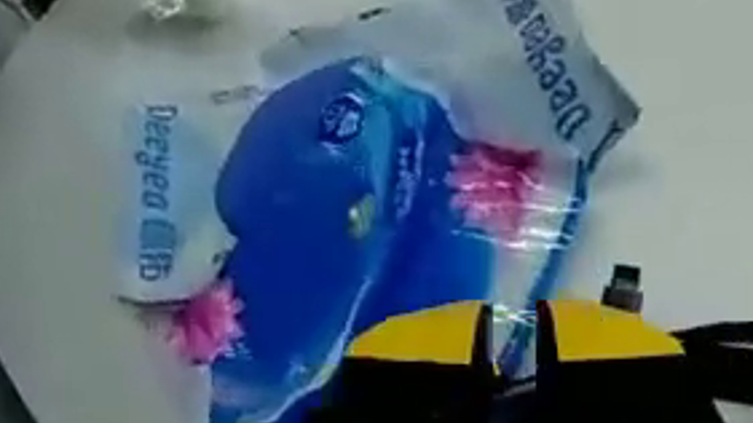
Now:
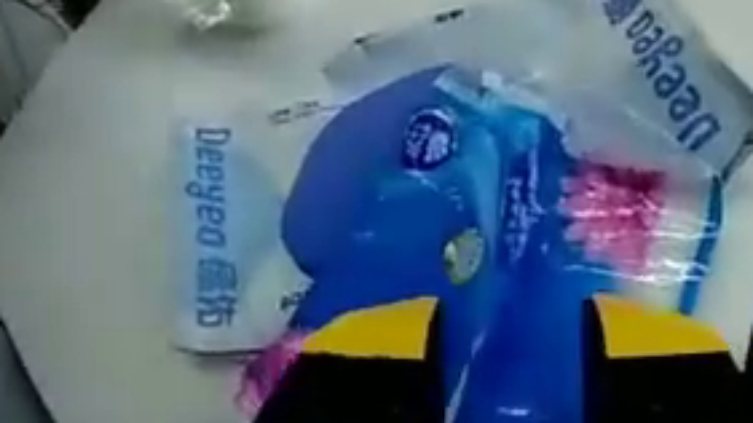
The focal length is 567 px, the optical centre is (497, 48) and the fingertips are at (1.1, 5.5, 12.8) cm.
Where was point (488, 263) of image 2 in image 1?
[378, 220]
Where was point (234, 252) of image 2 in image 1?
[174, 214]
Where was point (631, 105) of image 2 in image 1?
[518, 95]
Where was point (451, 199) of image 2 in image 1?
[356, 169]
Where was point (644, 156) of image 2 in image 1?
[524, 139]
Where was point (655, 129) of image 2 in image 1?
[537, 116]
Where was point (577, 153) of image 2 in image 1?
[466, 135]
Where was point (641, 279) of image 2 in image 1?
[514, 245]
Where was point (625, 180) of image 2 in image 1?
[506, 158]
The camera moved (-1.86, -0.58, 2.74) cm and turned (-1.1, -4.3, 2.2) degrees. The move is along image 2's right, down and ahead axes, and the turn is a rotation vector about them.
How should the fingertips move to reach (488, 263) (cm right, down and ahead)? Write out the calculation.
Same point in image 1: (378, 220)
Lens distortion: too large to triangulate
Depth by eye ≈ 13.4 cm
Right of the camera ≈ -0.2 cm
Down from the camera ≈ 5.4 cm
From the fingertips = (right, down, depth) - fingertips = (-0.2, 5.4, 13.4) - (1.1, 5.5, 12.8) = (-1.3, -0.1, 0.6) cm
Would the fingertips close on that exact spot? maybe
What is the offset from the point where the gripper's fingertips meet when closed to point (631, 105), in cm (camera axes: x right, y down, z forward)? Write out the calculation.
Same point in image 1: (518, 95)
Lens distortion: small
Without the rotation = (518, 95) rotated by (1.1, 4.3, -2.2) degrees = (562, 83)
Shift in x = 562 - 631 = -69 px
Pixels from centre = 562 - 497 = 65 px
Depth = (focal length * move right - pixels from centre * move ahead) / shift = (567 * (-1.86) - 65 * 2.74) / (-69) = (-1054.62 - 178.1) / (-69) = -1232.72 / (-69) = 17.9 cm
Right of the camera = (x - centre x) * depth / focal length = (631 - 497) * 17.9 / 567 = 4.2 cm
Down from the camera = (y - centre y) * depth / focal length = (105 - 48) * 17.9 / 567 = 1.8 cm
From the fingertips = (right, down, depth) - fingertips = (4.2, 1.8, 17.9) - (1.1, 5.5, 12.8) = (3.1, -3.7, 5.1) cm
Would the fingertips close on that exact spot? no
